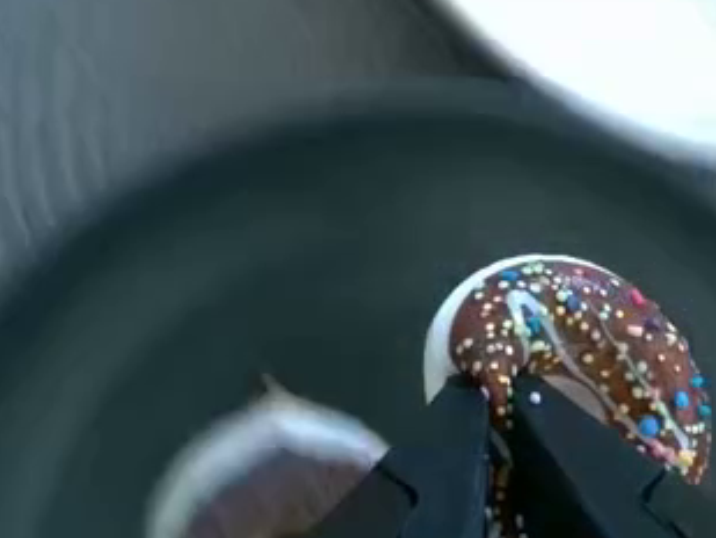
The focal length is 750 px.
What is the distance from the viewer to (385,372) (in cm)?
15.5

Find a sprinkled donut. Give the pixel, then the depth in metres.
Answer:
(582, 376), 0.105 metres

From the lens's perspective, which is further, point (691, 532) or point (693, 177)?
point (693, 177)

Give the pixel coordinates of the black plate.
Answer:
(5,344)

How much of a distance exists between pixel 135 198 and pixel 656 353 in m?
0.103

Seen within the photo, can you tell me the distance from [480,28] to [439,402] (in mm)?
82

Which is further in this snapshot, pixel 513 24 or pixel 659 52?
pixel 659 52

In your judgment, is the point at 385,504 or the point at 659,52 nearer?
the point at 385,504

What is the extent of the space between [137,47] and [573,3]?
0.094m

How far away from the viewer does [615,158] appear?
146 mm

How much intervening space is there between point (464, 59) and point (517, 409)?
101 mm

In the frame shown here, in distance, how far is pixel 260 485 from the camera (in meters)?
0.132

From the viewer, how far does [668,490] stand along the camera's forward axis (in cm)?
6.7

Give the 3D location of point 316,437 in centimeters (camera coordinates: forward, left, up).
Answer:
(13.7, 0.7, -3.1)

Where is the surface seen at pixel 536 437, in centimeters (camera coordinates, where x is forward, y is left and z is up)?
(8.1, -2.0, -1.9)

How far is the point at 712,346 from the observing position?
6.42 inches

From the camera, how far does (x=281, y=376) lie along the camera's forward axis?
0.496 ft

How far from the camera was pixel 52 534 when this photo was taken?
13.8 cm

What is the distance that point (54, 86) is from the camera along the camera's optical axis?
0.151 m
